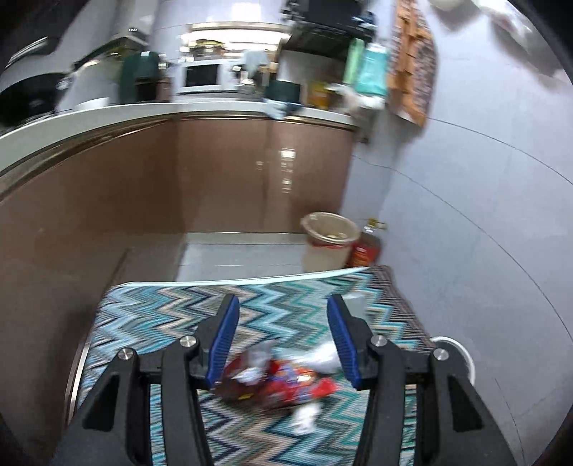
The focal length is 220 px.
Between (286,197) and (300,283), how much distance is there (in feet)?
2.74

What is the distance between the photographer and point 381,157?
943 millimetres

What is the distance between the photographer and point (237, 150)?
0.99m

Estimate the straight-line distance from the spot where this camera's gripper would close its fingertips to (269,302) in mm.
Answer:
261

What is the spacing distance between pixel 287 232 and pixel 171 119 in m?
0.89

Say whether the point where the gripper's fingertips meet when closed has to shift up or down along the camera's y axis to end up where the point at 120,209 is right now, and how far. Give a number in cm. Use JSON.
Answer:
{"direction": "up", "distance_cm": 12.1}

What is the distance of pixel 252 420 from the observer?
0.21 meters

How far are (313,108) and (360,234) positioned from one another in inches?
27.77

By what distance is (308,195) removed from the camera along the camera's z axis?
47.47 inches

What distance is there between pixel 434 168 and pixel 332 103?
2.791 ft

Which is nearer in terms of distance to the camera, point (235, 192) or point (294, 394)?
point (294, 394)

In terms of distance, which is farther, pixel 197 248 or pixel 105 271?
pixel 197 248

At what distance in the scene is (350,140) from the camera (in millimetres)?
1048

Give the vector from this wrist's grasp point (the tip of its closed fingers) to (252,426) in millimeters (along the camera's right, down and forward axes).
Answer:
(-39, 196, 71)

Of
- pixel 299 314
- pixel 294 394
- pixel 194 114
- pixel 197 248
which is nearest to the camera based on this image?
pixel 294 394

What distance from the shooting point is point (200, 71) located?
109.3cm

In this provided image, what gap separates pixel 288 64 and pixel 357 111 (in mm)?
780

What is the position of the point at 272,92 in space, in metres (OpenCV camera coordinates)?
(-0.061, -0.781, 0.959)

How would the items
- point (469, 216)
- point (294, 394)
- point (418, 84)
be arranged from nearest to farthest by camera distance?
point (294, 394), point (469, 216), point (418, 84)

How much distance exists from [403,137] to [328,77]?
33.38 inches

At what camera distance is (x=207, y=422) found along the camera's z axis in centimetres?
19.5

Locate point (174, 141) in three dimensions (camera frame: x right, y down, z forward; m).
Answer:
(-0.506, -0.461, 0.849)

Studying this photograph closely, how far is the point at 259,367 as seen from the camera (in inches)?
8.27

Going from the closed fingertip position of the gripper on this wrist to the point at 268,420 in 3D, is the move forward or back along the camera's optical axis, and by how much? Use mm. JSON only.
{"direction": "forward", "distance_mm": 82}

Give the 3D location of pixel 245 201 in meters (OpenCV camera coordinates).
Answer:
(-0.207, -0.218, 1.158)

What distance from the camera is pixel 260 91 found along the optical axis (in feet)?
4.04

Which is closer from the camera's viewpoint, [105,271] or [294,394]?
[294,394]
